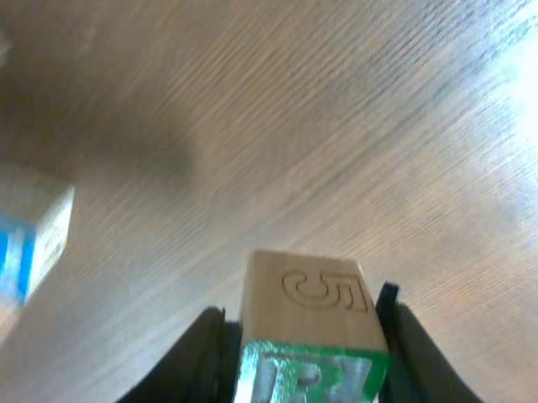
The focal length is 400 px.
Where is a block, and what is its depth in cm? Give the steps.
Location: (313, 361)
Endpoints: (243, 326), (384, 336)
Size in pixels = √((384 − 243)² + (336 − 326)²) = 141 px
Actual size ≈ 2.7 cm
Depth = focal length × actual size / size in pixels = 400 × 2.7 / 141 = 7.7 cm
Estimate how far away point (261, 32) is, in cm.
13.6
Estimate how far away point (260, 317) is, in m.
0.079
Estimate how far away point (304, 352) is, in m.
0.073
